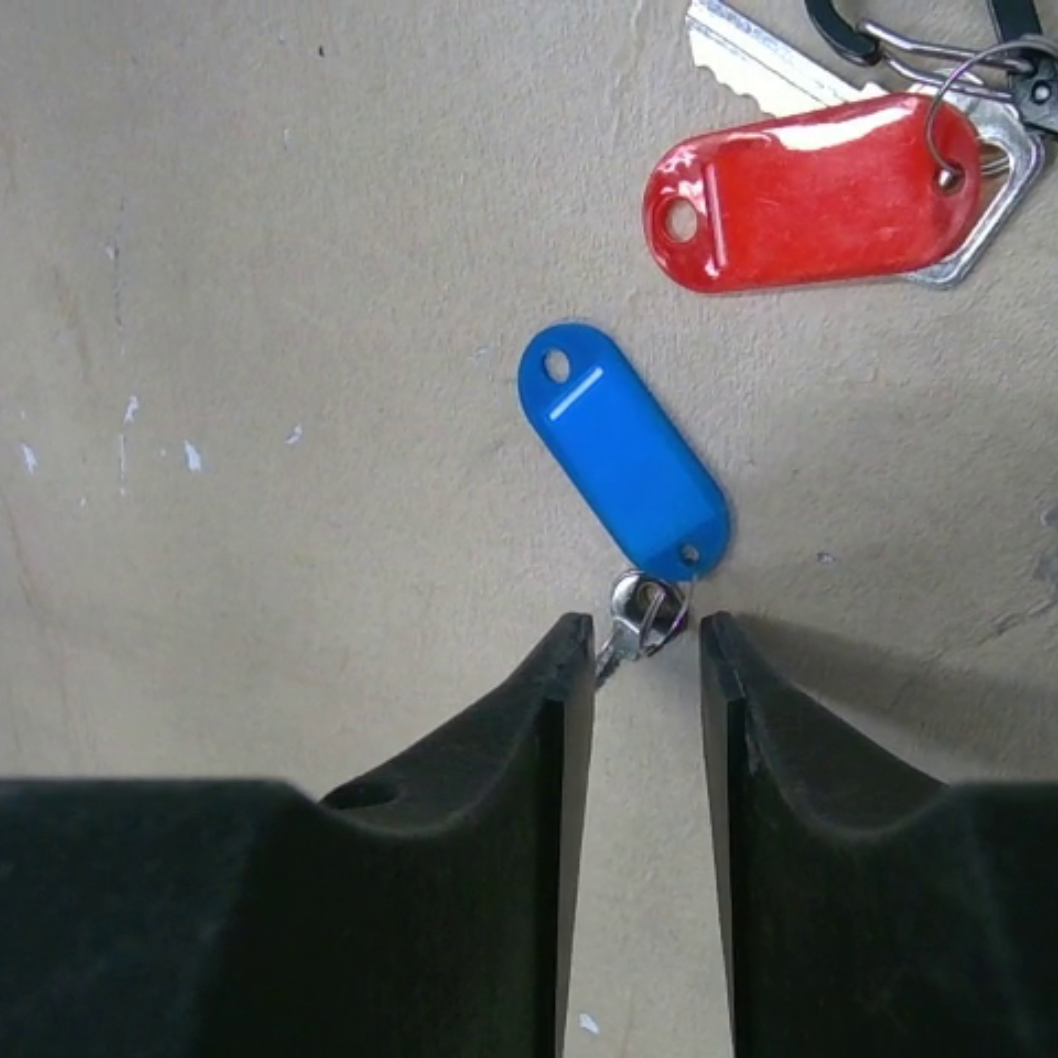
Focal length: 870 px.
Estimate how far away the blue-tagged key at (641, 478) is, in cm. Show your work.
Actual size ≈ 4.9 cm
Edge pixels: (538, 336), (709, 571)
Size in pixels = √((709 − 538)² + (571 − 336)²) = 291 px
Distance = focal length × actual size / size in pixels = 870 × 4.9 / 291 = 14.6 cm
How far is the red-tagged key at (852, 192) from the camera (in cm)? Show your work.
Actual size ≈ 4.9 cm
Edge pixels: (646, 235), (979, 166)
Size in pixels = √((979 − 646)² + (235 − 166)²) = 340 px
Distance = focal length × actual size / size in pixels = 870 × 4.9 / 340 = 12.5 cm
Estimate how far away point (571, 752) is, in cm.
10.5
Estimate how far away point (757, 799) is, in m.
0.079
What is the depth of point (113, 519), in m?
0.227
